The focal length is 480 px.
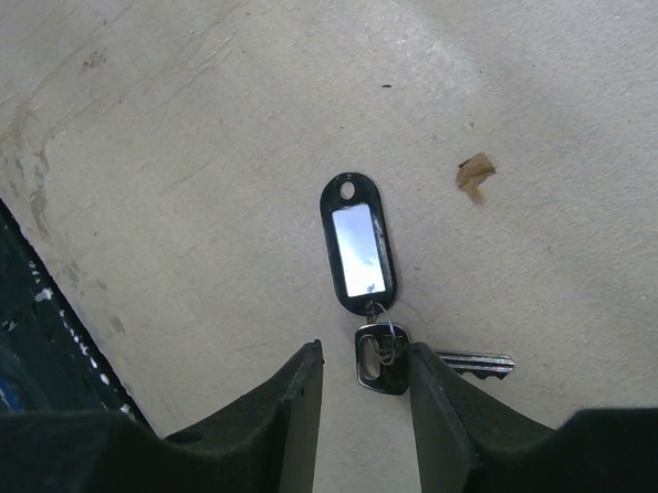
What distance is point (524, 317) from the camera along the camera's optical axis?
0.140 metres

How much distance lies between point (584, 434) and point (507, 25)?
13.6 cm

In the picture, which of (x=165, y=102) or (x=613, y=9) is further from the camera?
(x=165, y=102)

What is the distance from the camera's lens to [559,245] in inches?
5.29

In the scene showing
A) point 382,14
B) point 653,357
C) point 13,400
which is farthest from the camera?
point 13,400

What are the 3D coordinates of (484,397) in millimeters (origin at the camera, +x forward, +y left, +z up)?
(91, -31, -30)

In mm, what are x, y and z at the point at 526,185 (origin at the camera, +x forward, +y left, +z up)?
(138, -59, 18)

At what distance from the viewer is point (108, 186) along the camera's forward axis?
219 mm

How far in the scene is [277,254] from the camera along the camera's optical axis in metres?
0.180

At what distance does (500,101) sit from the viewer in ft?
0.460

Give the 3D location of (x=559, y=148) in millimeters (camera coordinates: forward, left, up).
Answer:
(133, -66, 28)

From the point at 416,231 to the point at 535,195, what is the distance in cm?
3.8

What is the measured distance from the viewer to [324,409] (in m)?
0.175

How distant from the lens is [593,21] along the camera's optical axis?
0.128 meters

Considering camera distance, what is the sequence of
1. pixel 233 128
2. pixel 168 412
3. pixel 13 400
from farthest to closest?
pixel 13 400 → pixel 168 412 → pixel 233 128

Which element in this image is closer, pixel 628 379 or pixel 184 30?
pixel 628 379

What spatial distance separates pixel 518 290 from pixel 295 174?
8.6cm

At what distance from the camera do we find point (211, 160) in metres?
0.191

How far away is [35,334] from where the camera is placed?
245mm

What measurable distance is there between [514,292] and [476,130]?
0.051 meters

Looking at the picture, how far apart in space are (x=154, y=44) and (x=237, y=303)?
0.110 m

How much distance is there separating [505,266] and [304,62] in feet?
0.321

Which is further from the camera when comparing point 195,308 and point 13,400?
point 13,400
